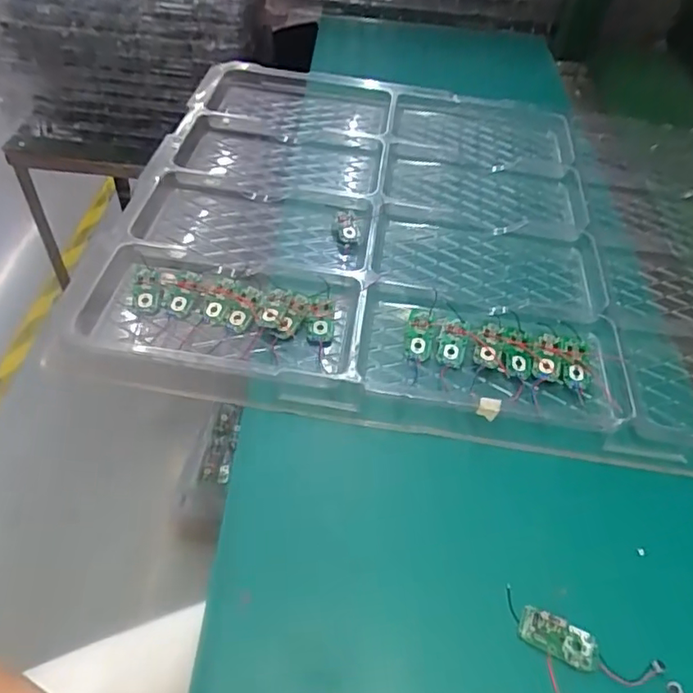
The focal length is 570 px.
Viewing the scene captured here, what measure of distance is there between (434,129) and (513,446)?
0.36 metres

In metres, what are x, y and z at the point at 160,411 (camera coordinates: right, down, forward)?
(-0.368, 0.129, 1.127)

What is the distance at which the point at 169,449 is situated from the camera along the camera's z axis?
1140mm

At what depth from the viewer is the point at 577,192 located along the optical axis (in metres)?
0.51

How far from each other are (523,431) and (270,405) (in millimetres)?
157

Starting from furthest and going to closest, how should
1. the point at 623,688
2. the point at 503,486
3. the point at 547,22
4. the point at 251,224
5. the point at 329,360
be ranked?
the point at 547,22
the point at 251,224
the point at 329,360
the point at 503,486
the point at 623,688

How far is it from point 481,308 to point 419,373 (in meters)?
0.08

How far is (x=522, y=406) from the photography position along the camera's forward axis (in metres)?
0.36

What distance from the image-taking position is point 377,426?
0.35m

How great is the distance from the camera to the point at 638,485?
0.34 meters

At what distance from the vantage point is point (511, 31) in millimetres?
750

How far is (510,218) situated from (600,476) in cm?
23.4

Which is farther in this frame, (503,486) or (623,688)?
(503,486)

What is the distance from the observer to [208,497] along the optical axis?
915mm

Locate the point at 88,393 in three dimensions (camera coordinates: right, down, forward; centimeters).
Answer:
(-50.6, 9.2, 111.1)

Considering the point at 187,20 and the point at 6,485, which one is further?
the point at 6,485

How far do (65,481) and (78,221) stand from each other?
619 millimetres

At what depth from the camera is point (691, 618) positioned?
0.965ft

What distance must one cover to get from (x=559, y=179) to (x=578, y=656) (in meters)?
0.40

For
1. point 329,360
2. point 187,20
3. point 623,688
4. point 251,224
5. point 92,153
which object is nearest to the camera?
point 623,688

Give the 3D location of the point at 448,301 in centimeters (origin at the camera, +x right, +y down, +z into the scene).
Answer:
(7.4, -3.3, 41.2)

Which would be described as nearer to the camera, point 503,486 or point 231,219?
point 503,486

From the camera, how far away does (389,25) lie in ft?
2.41
